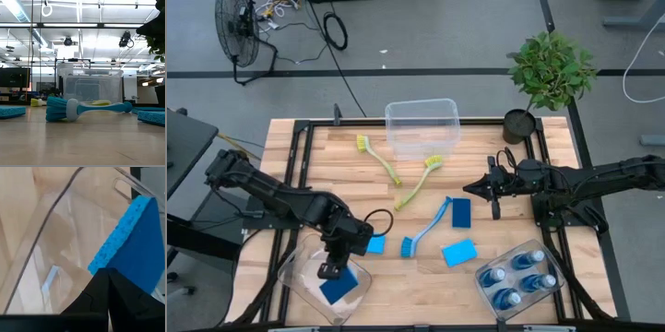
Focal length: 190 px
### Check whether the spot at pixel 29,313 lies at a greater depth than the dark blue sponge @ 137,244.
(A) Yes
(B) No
A

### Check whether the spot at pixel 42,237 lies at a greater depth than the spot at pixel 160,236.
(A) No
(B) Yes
B

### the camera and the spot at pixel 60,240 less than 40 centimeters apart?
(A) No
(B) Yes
B

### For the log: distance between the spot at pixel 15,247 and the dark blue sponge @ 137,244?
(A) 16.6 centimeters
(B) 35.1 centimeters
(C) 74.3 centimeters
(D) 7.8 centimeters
A

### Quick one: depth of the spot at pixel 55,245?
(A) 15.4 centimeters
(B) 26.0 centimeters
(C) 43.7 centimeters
B

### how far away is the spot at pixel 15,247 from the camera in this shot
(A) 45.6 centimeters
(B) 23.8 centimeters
B

